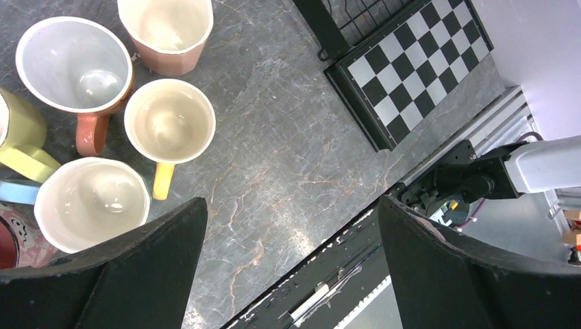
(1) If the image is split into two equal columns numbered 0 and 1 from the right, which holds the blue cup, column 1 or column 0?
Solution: column 1
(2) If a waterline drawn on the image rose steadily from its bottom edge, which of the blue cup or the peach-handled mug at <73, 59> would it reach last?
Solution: the peach-handled mug
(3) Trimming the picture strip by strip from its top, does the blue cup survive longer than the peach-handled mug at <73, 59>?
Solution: yes
